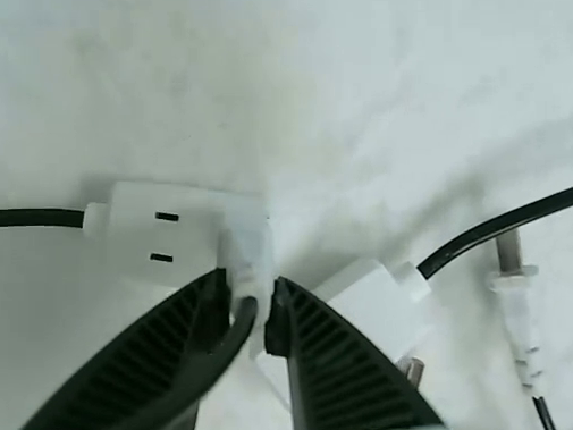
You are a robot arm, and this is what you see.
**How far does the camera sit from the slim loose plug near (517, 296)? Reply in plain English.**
The camera is 15.6 cm from the slim loose plug near (517, 296).

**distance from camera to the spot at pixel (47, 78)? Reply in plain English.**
Its depth is about 15.6 cm.

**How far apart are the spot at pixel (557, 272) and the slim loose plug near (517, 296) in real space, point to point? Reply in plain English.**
2.6 cm

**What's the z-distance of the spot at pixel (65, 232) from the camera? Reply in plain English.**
15.9 cm.

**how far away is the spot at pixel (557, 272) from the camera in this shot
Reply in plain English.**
The camera is 17.2 cm from the spot at pixel (557, 272).

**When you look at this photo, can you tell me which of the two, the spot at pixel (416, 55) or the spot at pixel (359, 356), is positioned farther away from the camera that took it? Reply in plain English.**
The more distant is the spot at pixel (416, 55).

